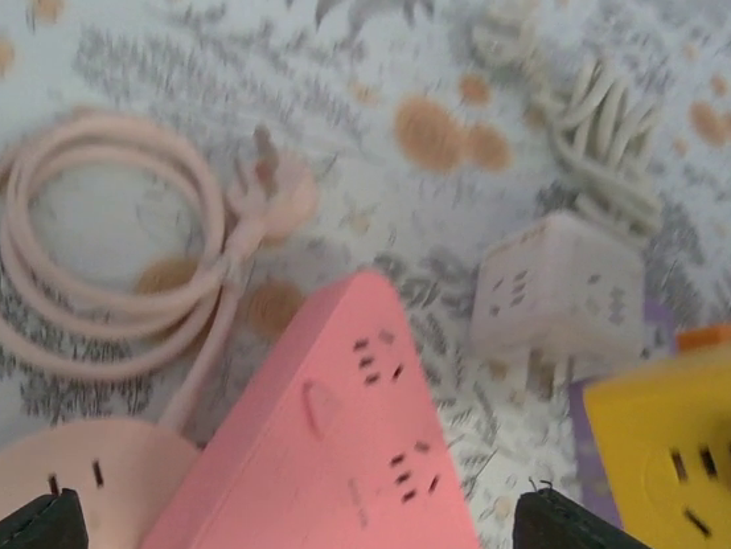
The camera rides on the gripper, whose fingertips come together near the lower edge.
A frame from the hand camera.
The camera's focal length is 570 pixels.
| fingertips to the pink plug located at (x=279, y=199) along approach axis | 153mm |
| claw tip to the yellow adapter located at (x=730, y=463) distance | 107mm |
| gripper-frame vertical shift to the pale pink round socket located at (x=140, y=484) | 46mm down |
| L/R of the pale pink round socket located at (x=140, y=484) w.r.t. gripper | left |
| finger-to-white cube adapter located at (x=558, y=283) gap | 190mm |
